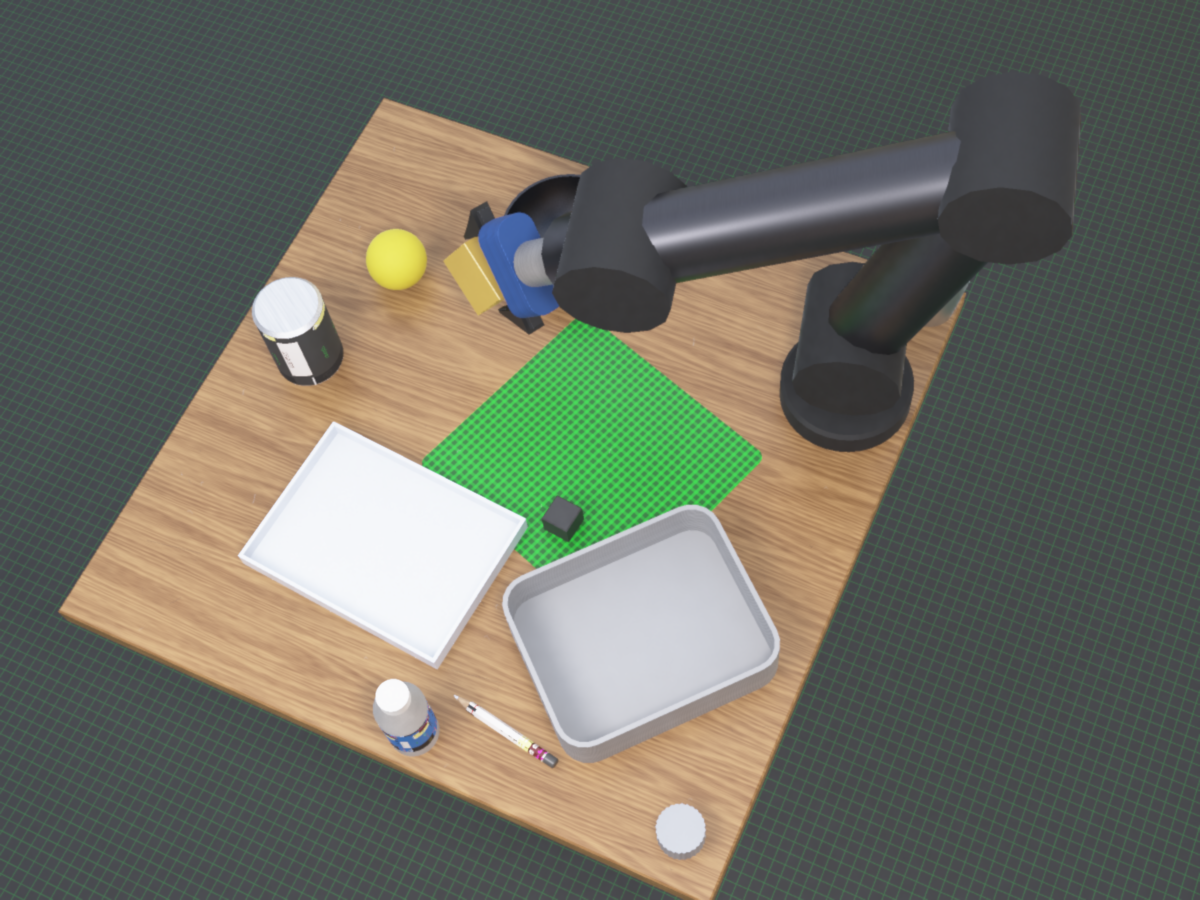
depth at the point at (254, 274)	2.9 meters
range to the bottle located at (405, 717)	1.4 meters
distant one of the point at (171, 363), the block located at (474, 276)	The point at (171, 363)
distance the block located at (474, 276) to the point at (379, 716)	0.4 meters
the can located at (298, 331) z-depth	1.6 meters
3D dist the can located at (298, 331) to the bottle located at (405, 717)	0.4 meters
